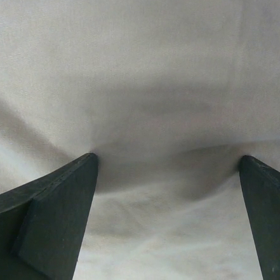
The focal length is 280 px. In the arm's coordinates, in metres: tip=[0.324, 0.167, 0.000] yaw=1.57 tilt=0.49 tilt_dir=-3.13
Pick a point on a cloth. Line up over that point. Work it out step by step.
Cloth: at (173, 70)
Spot straight below the gripper: (168, 161)
Error right in the image ≈ 0.003 m
Error up in the image ≈ 0.049 m
Image right, in the arm's axes = (cos(yaw), sin(yaw)) = (cos(1.57), sin(1.57)) = (0.001, 1.000)
Image up, in the arm's axes = (-sin(yaw), cos(yaw)) = (-1.000, 0.001)
Move = error right × image right + error up × image up = 0.003 × (0.001, 1.000) + 0.049 × (-1.000, 0.001) = (-0.049, 0.003) m
New position = tip + move = (0.324, 0.167) + (-0.049, 0.003) = (0.275, 0.170) m
Length of the move = √((-0.049)² + 0.003²) = 0.049 m
Lined up before moving (within 0.02 m)? 0.049 ≥ 0.02, so no
